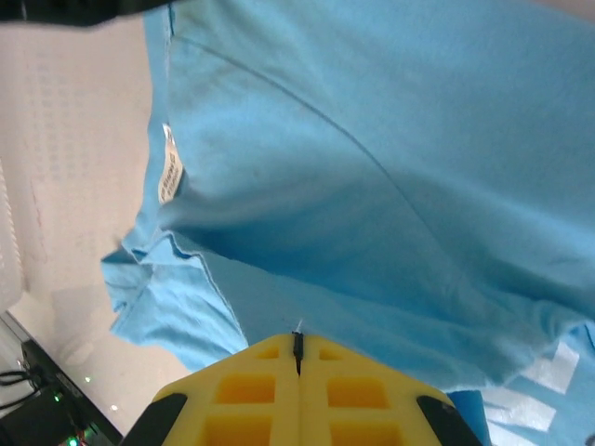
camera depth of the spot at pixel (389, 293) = 5.7 in.
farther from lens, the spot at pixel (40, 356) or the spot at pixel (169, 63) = The spot at pixel (40, 356).
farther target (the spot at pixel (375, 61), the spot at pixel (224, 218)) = The spot at pixel (224, 218).
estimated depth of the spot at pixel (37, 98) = 10.4 in.
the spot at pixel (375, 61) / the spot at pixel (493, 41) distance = 1.4 in.
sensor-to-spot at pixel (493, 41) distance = 4.1 in.
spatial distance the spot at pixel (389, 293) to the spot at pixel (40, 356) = 18.5 in.
